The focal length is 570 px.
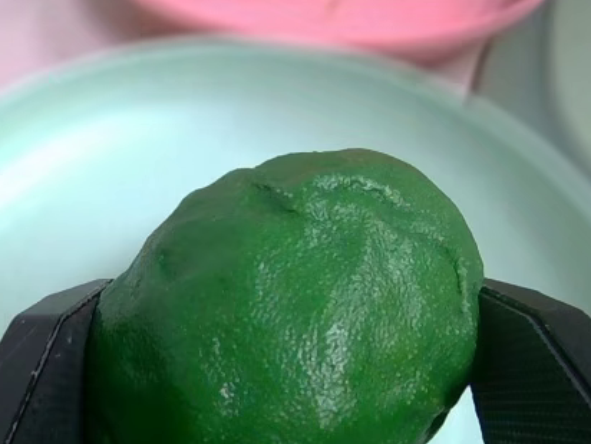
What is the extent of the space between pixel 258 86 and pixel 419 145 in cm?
5.2

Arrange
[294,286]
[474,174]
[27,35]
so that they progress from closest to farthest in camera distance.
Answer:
[294,286] → [474,174] → [27,35]

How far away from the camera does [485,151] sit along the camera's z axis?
0.532ft

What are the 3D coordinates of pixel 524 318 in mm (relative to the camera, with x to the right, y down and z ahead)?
(32, 14, 83)

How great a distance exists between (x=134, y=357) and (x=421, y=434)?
0.139 feet

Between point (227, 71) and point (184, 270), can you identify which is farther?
point (227, 71)

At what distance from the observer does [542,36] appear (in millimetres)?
222

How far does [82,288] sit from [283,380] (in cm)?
4.2

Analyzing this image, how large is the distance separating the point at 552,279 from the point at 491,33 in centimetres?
10.8

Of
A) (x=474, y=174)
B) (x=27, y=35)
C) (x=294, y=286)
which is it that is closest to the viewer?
(x=294, y=286)

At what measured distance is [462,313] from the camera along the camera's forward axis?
3.42 inches

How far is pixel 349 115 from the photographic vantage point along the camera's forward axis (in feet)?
0.579

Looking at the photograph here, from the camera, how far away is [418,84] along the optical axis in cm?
17.2

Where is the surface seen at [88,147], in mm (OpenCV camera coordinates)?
(-63, -23, 168)

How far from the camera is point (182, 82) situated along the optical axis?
0.179 m

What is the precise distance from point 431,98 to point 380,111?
1.5 centimetres

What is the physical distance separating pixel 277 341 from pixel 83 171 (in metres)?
0.117

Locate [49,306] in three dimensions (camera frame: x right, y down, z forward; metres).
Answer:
(-0.037, 0.013, 0.080)

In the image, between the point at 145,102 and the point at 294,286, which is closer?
the point at 294,286

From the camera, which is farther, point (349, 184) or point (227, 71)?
point (227, 71)

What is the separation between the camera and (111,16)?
0.718ft

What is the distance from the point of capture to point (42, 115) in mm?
165

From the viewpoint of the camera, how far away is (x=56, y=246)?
0.150 m
